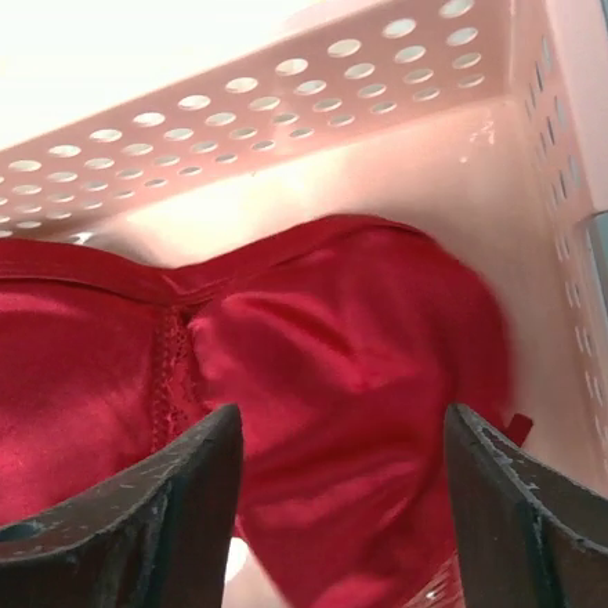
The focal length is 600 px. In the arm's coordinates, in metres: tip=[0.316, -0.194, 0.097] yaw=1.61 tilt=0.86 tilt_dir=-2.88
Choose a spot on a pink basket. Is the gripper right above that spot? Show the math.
Pink basket: at (426, 111)
Spot straight below the gripper: (379, 395)
Offset right in the picture: about 0.011 m
Offset up in the picture: about 0.097 m
Picture right, in the arm's axes = (cos(yaw), sin(yaw)) = (cos(1.61), sin(1.61)) = (-0.039, 0.999)
Picture up, in the arm's axes = (-sin(yaw), cos(yaw)) = (-0.999, -0.039)
Move = offset right * picture right + offset up * picture up = 0.011 * (-0.039, 0.999) + 0.097 * (-0.999, -0.039) = (-0.097, 0.007) m
Goal = tip + move = (0.316, -0.194) + (-0.097, 0.007) = (0.219, -0.187) m
Distance to move = sqrt((-0.097)^2 + 0.007^2) = 0.097 m
Lined up (within 0.02 m)? 0.097 >= 0.02, so no
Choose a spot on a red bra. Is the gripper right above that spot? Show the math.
Red bra: at (332, 328)
Spot straight below the gripper: (379, 395)
Offset right in the picture: about -0.016 m
Offset up in the picture: about 0.022 m
Picture right, in the arm's axes = (cos(yaw), sin(yaw)) = (cos(1.61), sin(1.61)) = (-0.039, 0.999)
Picture up, in the arm's axes = (-sin(yaw), cos(yaw)) = (-0.999, -0.039)
Move = offset right * picture right + offset up * picture up = -0.016 * (-0.039, 0.999) + 0.022 * (-0.999, -0.039) = (-0.021, -0.017) m
Goal = tip + move = (0.316, -0.194) + (-0.021, -0.017) = (0.295, -0.211) m
Distance to move = sqrt((-0.021)^2 + (-0.017)^2) = 0.027 m
Lined up (within 0.02 m)? 0.027 >= 0.02, so no
